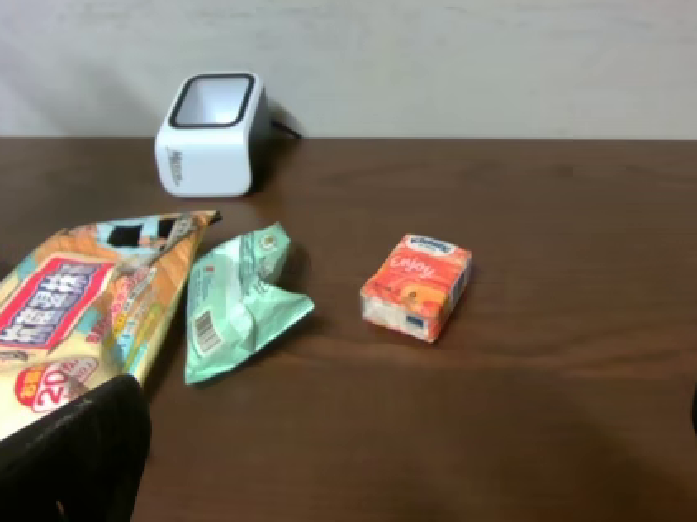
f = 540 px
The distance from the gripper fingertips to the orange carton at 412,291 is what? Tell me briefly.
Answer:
approx 23.6 centimeters
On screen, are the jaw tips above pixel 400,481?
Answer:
Yes.
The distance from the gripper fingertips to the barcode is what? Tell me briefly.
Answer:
It's 24.6 centimeters.
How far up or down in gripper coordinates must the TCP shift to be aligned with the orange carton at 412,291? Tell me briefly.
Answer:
It's 10.5 centimeters down.
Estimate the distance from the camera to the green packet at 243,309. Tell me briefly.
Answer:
It's about 31.1 centimeters away.
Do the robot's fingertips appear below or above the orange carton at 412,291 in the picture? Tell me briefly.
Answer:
The robot's fingertips appear below the orange carton at 412,291 in the picture.
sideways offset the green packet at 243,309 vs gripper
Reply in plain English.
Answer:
9.8 centimeters to the left to line up with the green packet at 243,309.
